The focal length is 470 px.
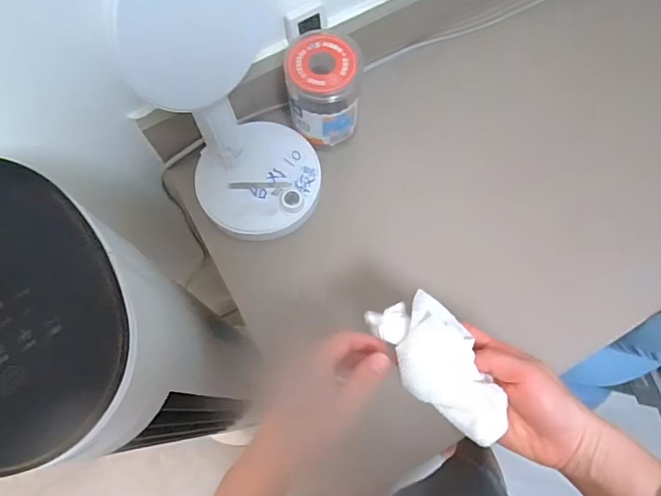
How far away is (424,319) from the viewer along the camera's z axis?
372mm

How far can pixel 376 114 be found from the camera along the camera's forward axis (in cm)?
61.2

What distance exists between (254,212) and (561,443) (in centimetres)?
37.6

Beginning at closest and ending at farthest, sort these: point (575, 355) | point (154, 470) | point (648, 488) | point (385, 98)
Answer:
point (648, 488)
point (575, 355)
point (385, 98)
point (154, 470)

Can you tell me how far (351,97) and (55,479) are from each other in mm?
1228

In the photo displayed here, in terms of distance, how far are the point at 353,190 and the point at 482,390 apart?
1.046 feet

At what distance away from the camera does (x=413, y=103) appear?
60.3 cm

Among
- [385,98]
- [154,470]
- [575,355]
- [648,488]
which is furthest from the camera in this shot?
[154,470]

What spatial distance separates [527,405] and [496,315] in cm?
20.2

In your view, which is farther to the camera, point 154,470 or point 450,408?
point 154,470

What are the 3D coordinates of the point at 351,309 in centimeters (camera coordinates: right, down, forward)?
(2.3, 7.0, 53.4)

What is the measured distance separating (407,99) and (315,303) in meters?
0.285

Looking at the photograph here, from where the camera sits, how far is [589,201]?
574 millimetres

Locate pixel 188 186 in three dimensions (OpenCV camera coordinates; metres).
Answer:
(-0.170, -0.074, 0.569)

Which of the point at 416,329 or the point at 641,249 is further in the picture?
the point at 641,249

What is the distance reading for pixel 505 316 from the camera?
1.797 ft

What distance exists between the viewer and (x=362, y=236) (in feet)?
1.953

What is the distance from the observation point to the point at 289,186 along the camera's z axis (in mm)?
554

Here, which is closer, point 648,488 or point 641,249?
point 648,488

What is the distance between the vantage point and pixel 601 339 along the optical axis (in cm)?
53.9

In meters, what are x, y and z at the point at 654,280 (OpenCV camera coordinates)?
(0.375, 0.038, 0.549)

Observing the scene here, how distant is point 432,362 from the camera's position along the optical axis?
37.1 centimetres

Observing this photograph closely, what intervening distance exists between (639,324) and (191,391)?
1.660ft
